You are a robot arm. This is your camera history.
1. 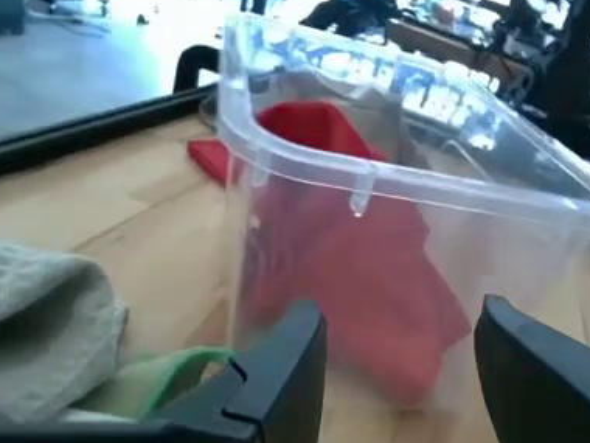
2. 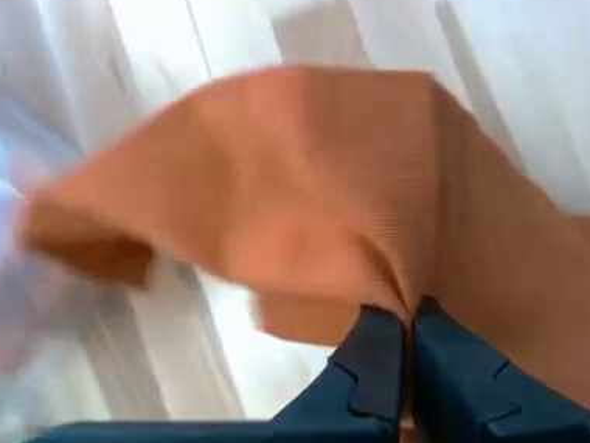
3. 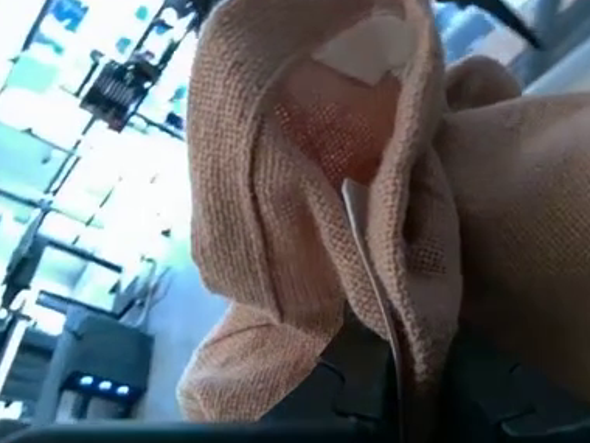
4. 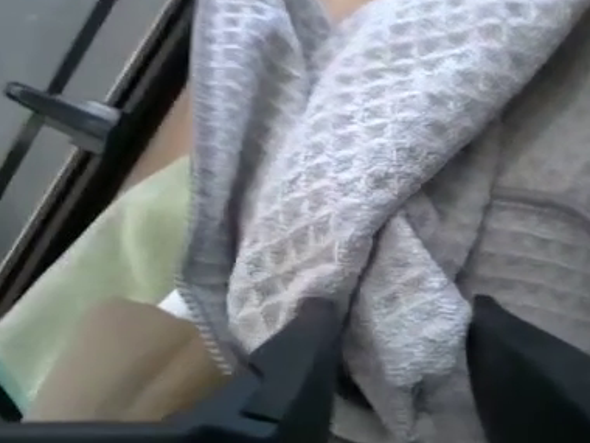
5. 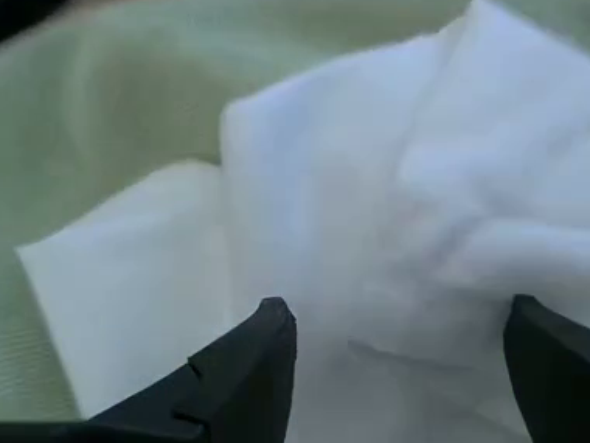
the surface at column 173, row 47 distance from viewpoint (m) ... 0.165
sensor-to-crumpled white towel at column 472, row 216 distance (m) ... 0.112
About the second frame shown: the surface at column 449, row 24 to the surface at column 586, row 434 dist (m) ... 0.284
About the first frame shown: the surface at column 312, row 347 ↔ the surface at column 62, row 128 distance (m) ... 0.453
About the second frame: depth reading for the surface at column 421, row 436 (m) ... 0.084
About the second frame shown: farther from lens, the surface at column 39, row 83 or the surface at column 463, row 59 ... surface at column 39, row 83
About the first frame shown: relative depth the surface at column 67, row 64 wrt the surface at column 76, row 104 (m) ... 0.534
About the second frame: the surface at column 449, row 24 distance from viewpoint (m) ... 0.279
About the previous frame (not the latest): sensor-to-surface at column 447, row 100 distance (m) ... 0.121
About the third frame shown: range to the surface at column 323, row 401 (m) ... 0.062
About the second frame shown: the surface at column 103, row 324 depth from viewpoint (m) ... 0.313
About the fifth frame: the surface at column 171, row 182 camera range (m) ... 0.161
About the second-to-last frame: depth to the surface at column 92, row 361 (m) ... 0.143
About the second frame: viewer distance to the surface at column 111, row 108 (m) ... 0.320
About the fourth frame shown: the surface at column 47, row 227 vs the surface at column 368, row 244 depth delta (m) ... 0.172
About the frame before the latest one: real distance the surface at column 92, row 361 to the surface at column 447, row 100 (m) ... 0.117
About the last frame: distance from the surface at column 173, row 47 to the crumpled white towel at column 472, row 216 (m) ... 0.109
